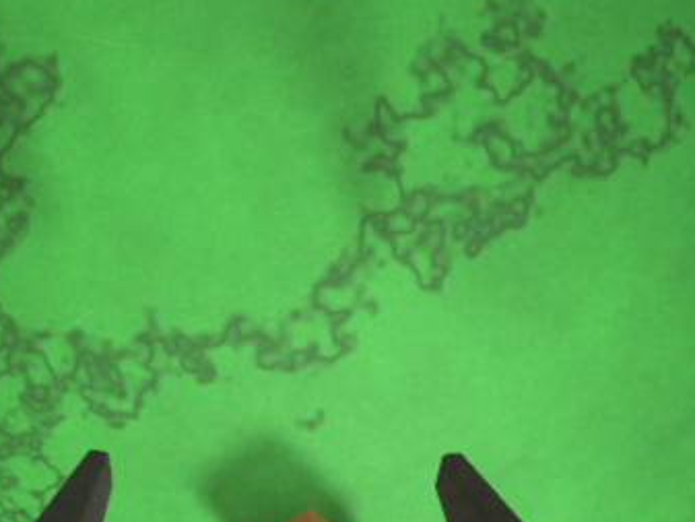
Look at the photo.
What's the camera depth reading for the surface at (104, 415)? Use a full sentence.
Answer:
The image puts the surface at (104, 415) at a depth of 0.204 m.
Estimate the distance from the camera to the surface at (564, 133). Use a full sentence.
Answer:
Seen from the camera, the surface at (564, 133) lies at a depth of 0.193 m.
The surface at (489, 11) — depth? Use a full sentence.
Answer:
The estimated depth of the surface at (489, 11) from the camera is 0.175 m.
quick check: the surface at (619, 42) or the surface at (298, 500) closer to cam? Use a full sentence.
Answer:
Weighing the surface at (619, 42) against the surface at (298, 500) for camera distance, the nearer is the surface at (619, 42).
distance from camera to the surface at (116, 184)? Tell me briefly.
Answer:
The surface at (116, 184) sits 0.176 m from the camera.
